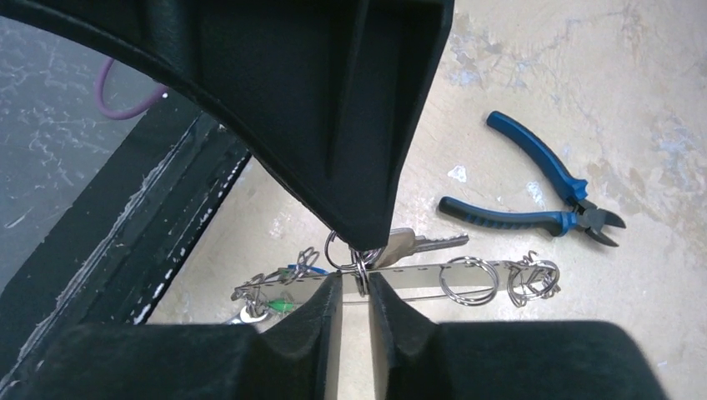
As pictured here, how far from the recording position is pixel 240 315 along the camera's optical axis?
0.285 meters

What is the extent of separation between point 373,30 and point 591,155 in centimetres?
32.7

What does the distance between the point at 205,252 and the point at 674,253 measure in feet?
1.311

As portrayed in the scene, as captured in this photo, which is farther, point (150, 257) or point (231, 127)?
point (150, 257)

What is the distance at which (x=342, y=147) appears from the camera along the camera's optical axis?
104mm

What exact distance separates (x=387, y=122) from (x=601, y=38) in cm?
41.0

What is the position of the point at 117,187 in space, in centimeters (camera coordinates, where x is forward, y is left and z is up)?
(31.8, 21.5, 1.5)

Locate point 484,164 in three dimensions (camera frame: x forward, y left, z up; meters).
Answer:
(0.335, -0.116, 0.037)

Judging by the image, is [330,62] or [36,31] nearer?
[330,62]

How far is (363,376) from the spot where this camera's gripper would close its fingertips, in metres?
0.161

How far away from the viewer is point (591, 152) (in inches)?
13.36

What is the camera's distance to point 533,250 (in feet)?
1.003

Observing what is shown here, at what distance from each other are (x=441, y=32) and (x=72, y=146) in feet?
1.234

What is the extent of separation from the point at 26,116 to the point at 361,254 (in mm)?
392

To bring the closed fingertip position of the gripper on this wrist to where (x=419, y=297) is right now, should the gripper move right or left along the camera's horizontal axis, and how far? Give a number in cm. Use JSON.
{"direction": "right", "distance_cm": 5.0}

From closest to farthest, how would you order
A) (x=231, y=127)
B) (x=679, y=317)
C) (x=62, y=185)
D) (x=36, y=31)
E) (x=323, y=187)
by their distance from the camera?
(x=231, y=127) < (x=323, y=187) < (x=679, y=317) < (x=62, y=185) < (x=36, y=31)

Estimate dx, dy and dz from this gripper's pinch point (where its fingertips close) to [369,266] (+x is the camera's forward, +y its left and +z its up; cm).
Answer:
(-0.5, -0.6, 0.2)

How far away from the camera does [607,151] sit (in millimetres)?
340

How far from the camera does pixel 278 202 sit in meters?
0.321

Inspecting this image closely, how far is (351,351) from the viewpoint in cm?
27.8

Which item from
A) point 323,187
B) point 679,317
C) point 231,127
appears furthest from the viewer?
point 679,317

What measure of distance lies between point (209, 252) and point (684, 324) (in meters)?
0.391

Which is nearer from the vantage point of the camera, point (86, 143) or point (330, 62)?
point (330, 62)

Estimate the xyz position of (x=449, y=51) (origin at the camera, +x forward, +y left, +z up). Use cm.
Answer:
(38.1, -9.5, 16.2)

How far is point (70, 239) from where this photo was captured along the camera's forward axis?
0.301m

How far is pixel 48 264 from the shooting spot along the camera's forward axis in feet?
0.964

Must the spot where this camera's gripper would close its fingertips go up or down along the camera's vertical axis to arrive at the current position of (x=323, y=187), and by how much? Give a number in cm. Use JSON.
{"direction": "up", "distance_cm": 3.1}
